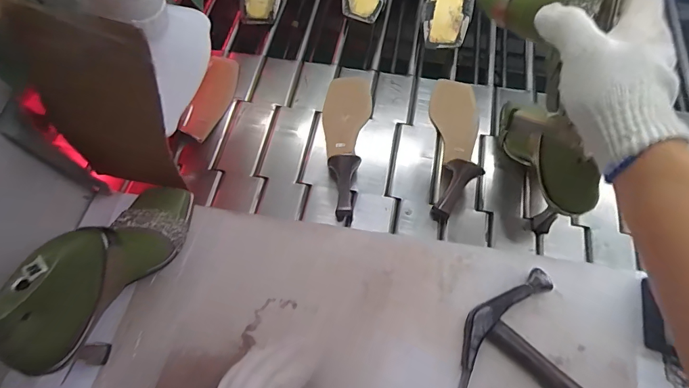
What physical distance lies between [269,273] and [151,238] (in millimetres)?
132

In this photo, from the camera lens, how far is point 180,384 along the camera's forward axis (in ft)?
1.39

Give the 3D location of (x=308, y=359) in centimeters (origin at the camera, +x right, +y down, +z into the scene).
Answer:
(-3.4, 15.7, 38.7)

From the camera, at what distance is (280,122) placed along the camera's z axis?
24.67 inches

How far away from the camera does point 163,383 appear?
427 millimetres

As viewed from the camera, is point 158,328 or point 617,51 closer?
point 617,51

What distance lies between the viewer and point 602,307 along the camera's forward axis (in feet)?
1.51

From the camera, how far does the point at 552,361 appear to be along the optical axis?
419mm

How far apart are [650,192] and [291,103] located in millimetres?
494

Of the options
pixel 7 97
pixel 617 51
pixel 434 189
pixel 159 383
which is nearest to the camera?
pixel 617 51

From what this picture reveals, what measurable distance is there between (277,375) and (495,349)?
0.22 meters

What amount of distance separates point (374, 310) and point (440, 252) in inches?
4.08

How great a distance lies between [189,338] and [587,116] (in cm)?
43.5

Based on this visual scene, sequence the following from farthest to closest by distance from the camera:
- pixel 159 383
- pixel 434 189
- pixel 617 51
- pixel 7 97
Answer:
1. pixel 434 189
2. pixel 159 383
3. pixel 7 97
4. pixel 617 51

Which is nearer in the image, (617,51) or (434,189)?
(617,51)

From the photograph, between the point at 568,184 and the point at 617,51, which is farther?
the point at 568,184

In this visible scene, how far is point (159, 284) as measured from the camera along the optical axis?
1.532 feet

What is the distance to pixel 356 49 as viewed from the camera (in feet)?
3.17

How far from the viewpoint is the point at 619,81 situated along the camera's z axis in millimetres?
279

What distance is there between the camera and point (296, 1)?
3.219 ft

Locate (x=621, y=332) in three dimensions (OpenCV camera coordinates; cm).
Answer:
(30.3, 15.1, 43.6)

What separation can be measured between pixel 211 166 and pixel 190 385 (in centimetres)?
30.0

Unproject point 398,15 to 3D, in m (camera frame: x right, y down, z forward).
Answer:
(0.135, -0.448, 0.998)
